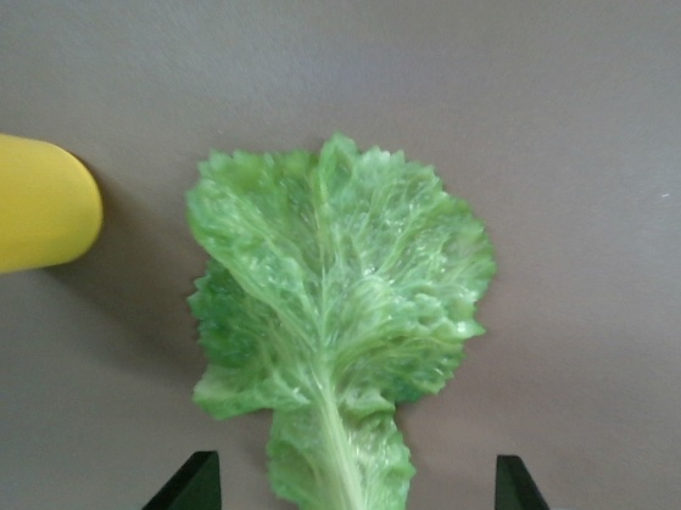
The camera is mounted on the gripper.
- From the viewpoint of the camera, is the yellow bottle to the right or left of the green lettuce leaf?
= left
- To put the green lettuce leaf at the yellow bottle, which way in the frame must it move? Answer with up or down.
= up
